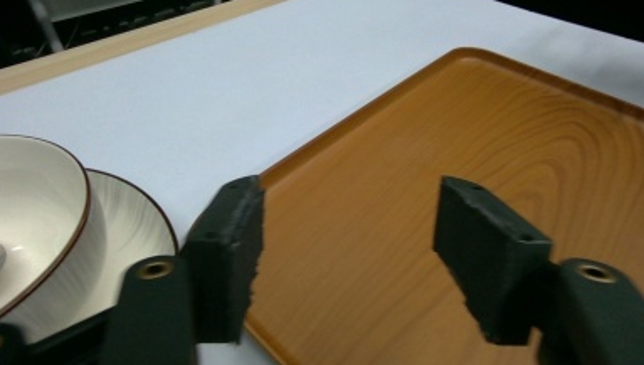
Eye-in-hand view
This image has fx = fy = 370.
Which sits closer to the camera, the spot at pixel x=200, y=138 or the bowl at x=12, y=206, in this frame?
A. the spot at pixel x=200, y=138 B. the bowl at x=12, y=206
B
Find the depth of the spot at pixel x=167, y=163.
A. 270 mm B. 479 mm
A
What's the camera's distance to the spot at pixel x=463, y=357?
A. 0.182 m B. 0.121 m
A
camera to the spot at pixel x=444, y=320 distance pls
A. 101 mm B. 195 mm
B
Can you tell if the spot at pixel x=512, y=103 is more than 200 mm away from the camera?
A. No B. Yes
B
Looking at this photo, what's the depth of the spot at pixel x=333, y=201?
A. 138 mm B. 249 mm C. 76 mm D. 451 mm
B
